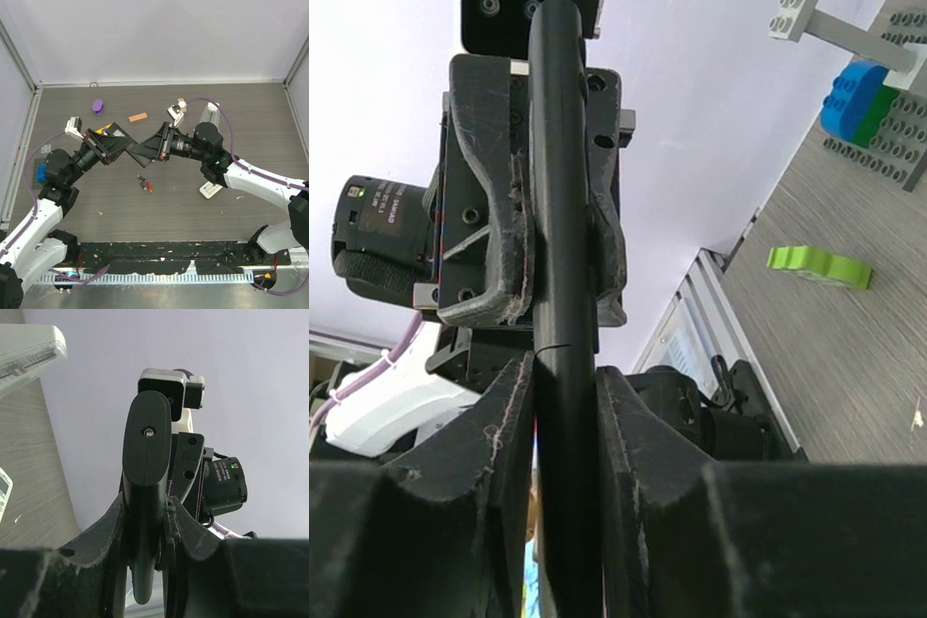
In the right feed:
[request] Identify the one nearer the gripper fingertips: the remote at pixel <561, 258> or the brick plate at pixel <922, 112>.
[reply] the remote
